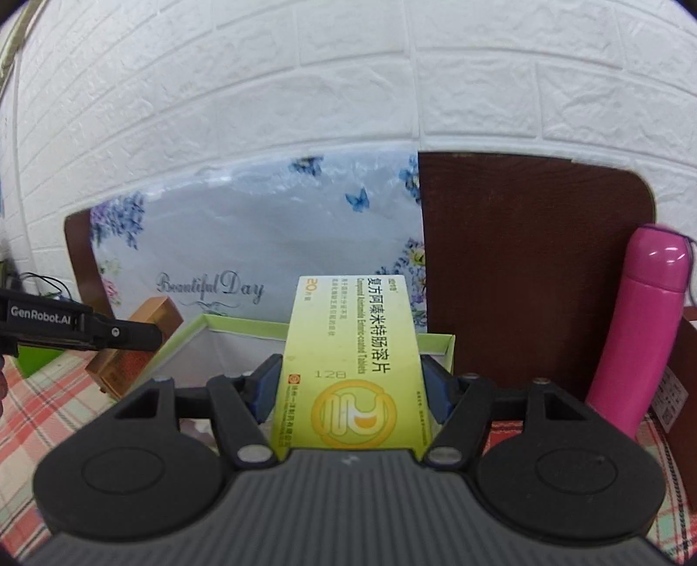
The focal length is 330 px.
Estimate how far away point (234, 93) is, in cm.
27.1
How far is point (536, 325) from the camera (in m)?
0.243
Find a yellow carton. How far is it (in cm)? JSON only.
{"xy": [352, 382], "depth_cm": 11.7}
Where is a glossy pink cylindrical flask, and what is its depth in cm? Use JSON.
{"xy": [620, 360], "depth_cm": 17.7}
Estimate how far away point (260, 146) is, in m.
0.286
